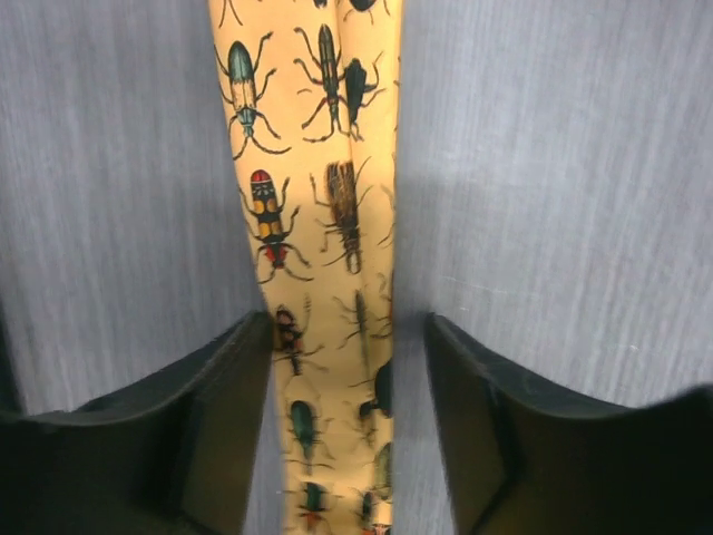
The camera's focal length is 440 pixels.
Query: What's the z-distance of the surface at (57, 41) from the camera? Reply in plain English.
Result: I'd say 0.127 m.
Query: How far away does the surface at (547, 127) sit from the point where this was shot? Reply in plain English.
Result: 0.131 m or so.
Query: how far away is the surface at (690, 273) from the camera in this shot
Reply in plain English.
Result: 0.144 m from the camera.
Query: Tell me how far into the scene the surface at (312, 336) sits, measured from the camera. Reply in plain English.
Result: I'd estimate 0.138 m.
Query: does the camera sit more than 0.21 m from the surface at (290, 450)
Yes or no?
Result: no
